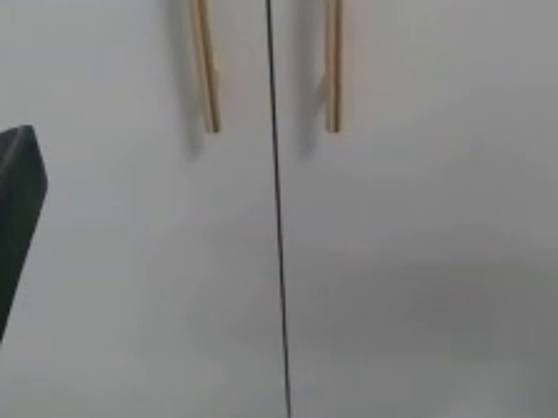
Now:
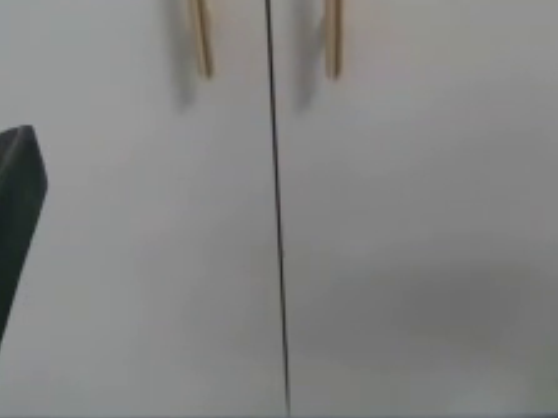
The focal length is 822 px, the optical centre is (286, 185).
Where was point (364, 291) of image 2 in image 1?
[362, 322]
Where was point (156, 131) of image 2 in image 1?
[165, 177]
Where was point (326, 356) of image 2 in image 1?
[326, 381]
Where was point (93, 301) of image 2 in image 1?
[104, 331]
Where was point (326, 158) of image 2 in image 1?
[326, 202]
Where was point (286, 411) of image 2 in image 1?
out of view
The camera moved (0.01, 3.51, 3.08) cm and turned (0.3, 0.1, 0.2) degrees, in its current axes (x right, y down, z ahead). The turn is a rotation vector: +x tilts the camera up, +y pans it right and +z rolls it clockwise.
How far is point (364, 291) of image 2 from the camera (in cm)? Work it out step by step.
Same point in image 1: (362, 322)
Lens distortion: small
Without the rotation = (362, 322) rotated by (-0.3, -0.1, -0.2) degrees = (361, 326)
Parallax in y = 326 - 291 = 35 px
Pixels from centre = 326 - 185 = 141 px
Depth = (focal length × move down - pixels from centre × move ahead) / parallax = (822 × 3.51 - 141 × 3.08) / 35 = (2885.22 - 434.28) / 35 = 2450.94 / 35 = 70.0 cm
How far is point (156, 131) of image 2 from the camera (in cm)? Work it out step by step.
Same point in image 1: (165, 177)
Lens distortion: small
Without the rotation = (165, 177) rotated by (-0.3, -0.1, -0.2) degrees = (164, 182)
Parallax in y = 182 - 131 = 51 px
Pixels from centre = 182 - 185 = -3 px
Depth = (focal length × move down - pixels from centre × move ahead) / parallax = (822 × 3.51 - (-3) × 3.08) / 51 = (2885.22 - (-9.24)) / 51 = 2894.46 / 51 = 56.8 cm
